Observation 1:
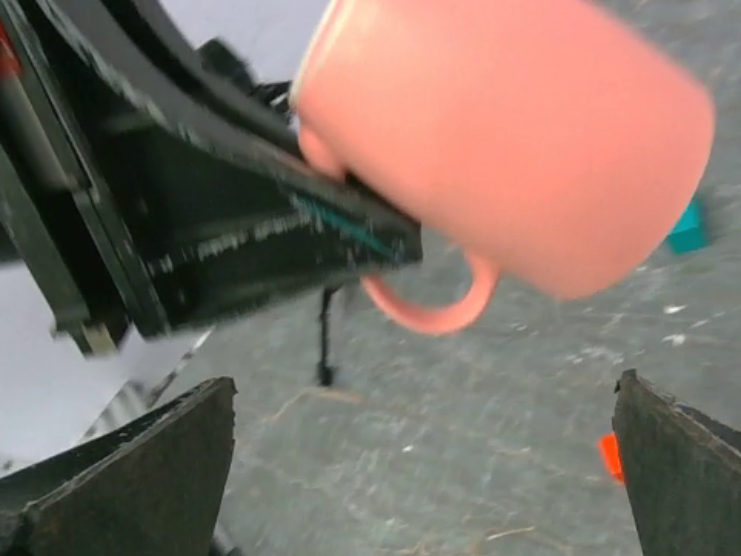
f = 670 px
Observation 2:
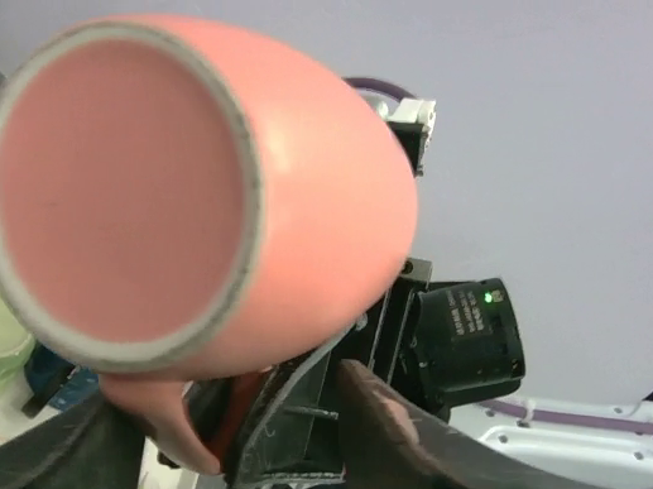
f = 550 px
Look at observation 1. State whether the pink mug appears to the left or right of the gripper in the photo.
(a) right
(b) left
a
